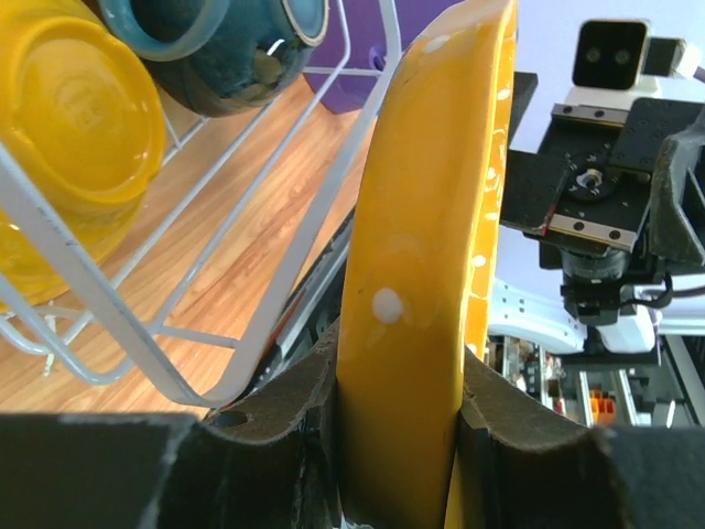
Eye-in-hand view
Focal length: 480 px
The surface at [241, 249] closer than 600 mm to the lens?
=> yes
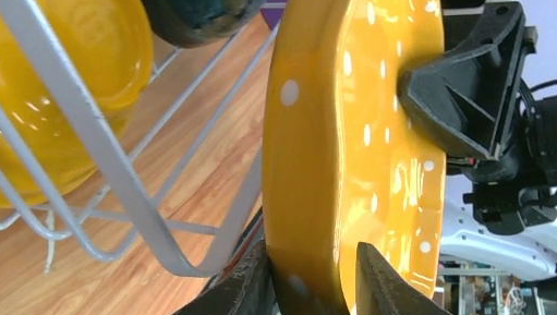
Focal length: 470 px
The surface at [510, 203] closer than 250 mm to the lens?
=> no
